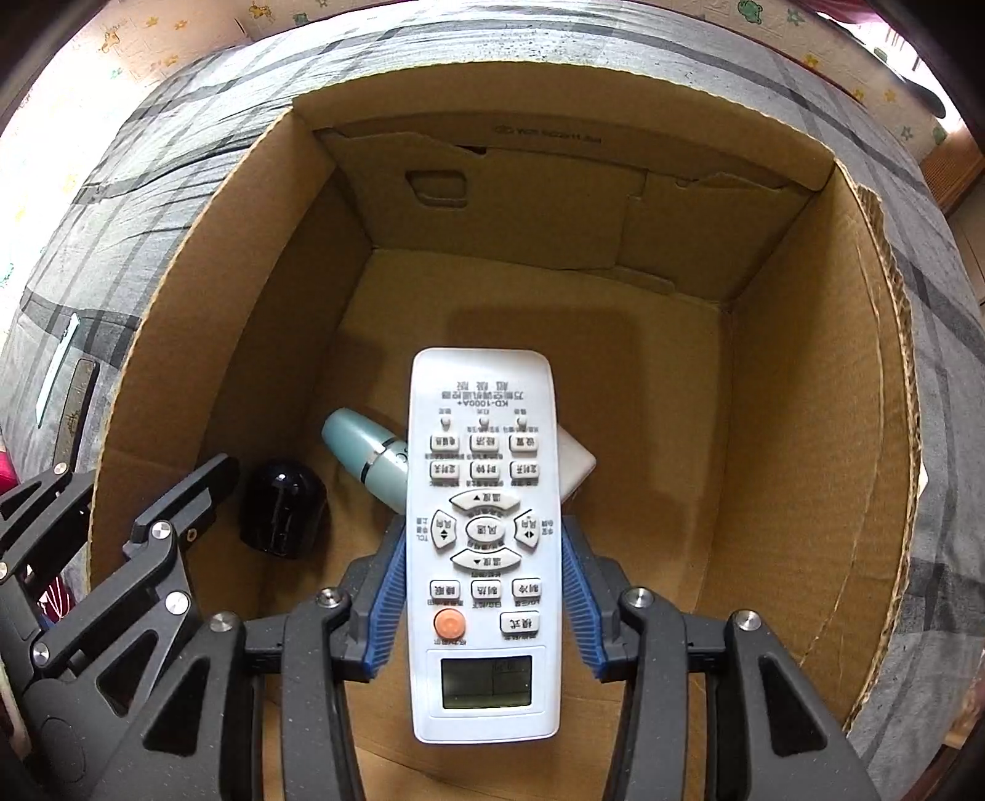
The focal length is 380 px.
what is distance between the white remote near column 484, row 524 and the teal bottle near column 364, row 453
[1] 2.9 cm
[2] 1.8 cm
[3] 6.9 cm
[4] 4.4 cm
[3] 6.9 cm
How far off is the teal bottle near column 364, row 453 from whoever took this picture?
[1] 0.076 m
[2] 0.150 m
[2] 0.150 m
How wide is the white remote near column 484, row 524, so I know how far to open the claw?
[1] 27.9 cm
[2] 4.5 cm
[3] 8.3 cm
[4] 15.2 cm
[2] 4.5 cm
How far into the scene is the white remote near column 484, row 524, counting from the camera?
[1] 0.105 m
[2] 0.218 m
[1] 0.105 m
